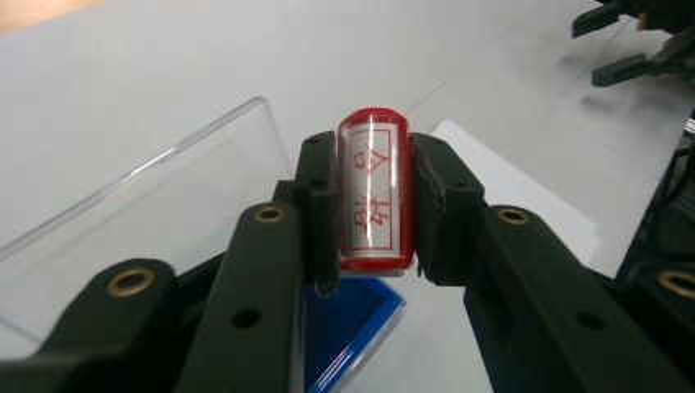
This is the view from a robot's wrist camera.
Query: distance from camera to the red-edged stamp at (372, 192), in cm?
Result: 10.3
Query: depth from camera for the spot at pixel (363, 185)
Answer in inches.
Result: 4.1
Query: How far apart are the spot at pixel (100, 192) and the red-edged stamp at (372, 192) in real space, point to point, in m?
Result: 0.219
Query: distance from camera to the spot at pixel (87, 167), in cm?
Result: 25.0
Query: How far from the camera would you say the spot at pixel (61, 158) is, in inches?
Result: 9.9
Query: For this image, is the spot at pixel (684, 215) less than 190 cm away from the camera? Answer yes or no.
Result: Yes.
